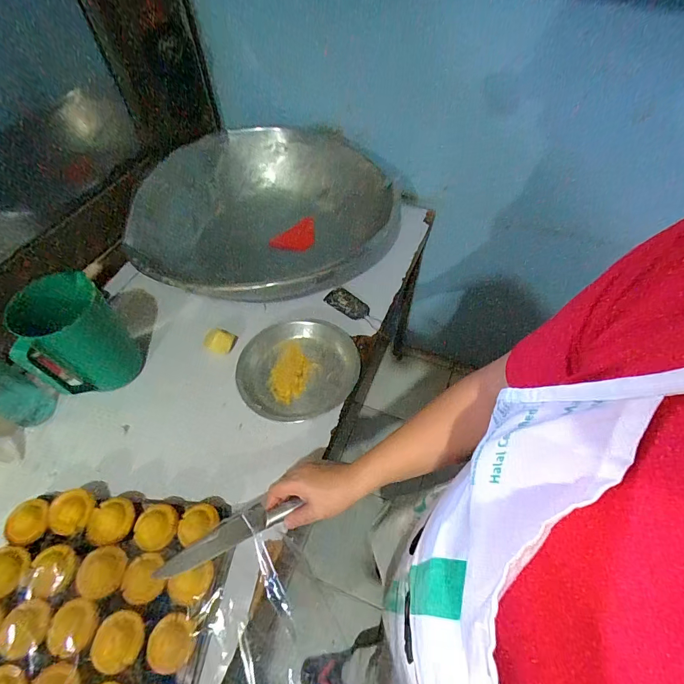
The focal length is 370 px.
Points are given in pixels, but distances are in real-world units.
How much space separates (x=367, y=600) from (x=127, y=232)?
46.11 inches

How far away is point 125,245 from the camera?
2.563ft

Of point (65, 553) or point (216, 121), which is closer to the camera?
point (65, 553)

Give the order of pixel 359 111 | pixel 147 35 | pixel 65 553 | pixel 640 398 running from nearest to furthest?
pixel 640 398 < pixel 65 553 < pixel 359 111 < pixel 147 35

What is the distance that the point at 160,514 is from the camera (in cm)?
56.5

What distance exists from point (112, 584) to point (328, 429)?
1.246 ft

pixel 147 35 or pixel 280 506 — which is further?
pixel 147 35

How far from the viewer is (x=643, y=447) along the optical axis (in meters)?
0.183

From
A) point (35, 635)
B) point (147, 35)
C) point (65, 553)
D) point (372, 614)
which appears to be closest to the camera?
point (35, 635)

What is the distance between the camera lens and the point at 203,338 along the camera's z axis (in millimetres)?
830

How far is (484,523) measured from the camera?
23.7 cm

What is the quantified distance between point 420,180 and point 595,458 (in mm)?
809

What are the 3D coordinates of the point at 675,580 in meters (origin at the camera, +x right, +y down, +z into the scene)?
(0.145, 0.104, 0.159)

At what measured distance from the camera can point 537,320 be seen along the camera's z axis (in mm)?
720

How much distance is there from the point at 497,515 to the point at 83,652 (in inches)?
22.70

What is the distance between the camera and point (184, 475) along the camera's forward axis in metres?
0.652

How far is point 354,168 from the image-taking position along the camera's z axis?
2.920ft

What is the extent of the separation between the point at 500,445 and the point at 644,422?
0.277 ft

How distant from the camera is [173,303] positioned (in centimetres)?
86.0

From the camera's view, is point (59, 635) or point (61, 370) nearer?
point (59, 635)

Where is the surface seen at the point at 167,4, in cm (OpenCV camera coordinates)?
(-35.0, -67.6, 76.3)

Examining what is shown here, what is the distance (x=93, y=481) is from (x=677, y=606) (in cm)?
76.2

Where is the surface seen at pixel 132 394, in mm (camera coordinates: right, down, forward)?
(-411, 105, 743)
